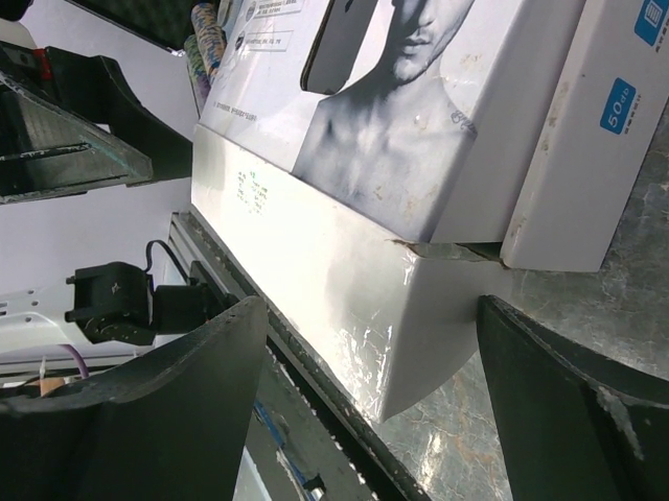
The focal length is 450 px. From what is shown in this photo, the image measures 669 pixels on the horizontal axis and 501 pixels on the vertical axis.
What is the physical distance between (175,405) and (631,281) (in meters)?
0.163

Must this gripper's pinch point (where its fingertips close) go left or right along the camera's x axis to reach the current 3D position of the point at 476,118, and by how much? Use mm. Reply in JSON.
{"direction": "right", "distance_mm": 27}

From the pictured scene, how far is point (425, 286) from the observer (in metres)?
0.130

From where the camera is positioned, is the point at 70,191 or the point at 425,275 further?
the point at 70,191

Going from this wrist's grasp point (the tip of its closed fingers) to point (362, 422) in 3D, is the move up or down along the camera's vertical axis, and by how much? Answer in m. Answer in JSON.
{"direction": "down", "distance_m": 0.103}

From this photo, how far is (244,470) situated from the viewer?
18.81 inches

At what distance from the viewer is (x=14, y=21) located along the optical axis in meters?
0.322

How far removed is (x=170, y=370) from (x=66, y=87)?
1.062 feet

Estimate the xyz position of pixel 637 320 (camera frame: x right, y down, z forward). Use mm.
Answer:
(114, 27, 160)

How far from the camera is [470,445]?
0.226 metres

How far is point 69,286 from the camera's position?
51.9 centimetres

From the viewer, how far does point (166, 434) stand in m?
0.080

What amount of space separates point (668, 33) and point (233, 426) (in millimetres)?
182

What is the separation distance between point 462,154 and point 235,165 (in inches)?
6.61

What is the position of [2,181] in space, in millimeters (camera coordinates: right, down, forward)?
(-182, -38, 265)

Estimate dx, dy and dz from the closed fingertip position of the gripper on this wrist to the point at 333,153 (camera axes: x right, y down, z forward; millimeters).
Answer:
(-12, -55, 28)

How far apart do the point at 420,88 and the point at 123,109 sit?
29.1 cm

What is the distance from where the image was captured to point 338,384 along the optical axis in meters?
0.344

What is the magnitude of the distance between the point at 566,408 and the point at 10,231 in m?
0.862

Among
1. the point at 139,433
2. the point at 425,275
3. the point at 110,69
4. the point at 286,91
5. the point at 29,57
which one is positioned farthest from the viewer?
the point at 110,69

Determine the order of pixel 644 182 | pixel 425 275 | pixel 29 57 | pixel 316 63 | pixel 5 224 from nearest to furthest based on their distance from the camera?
pixel 425 275, pixel 644 182, pixel 316 63, pixel 29 57, pixel 5 224

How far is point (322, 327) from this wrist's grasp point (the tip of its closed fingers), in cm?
2.9

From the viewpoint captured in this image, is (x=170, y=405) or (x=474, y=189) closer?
(x=170, y=405)

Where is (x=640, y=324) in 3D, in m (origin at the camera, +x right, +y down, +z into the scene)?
(0.115, 0.028, 0.159)

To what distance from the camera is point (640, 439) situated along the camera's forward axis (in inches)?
2.15

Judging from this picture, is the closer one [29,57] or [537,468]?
[537,468]

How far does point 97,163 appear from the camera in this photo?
0.895ft
